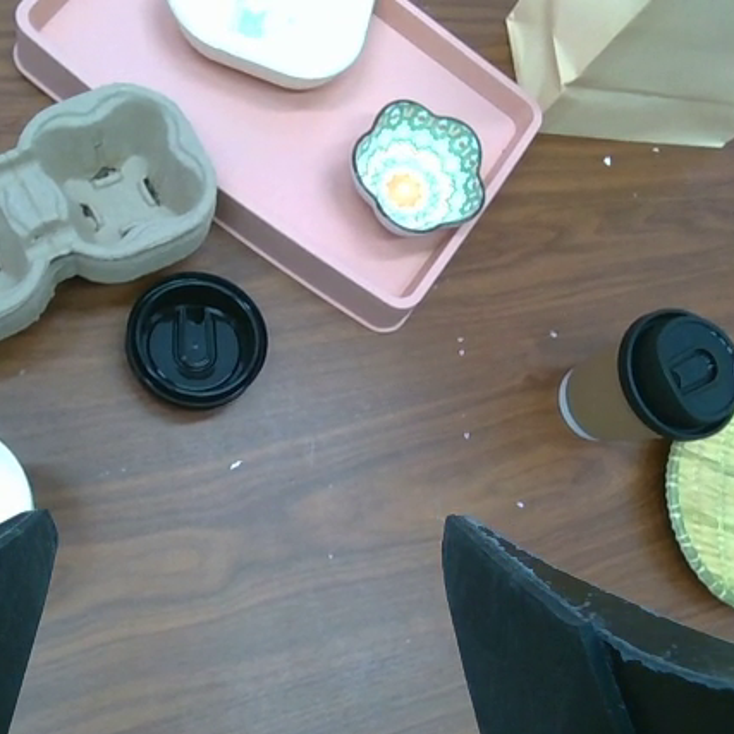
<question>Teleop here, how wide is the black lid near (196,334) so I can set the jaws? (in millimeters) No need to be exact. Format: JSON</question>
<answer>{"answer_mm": 87}</answer>
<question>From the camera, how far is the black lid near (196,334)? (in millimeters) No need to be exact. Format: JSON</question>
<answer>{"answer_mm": 444}</answer>
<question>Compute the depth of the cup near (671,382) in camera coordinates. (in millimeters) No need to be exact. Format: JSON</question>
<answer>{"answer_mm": 414}</answer>
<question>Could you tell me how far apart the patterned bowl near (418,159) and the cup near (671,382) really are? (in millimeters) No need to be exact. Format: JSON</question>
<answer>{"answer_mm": 237}</answer>
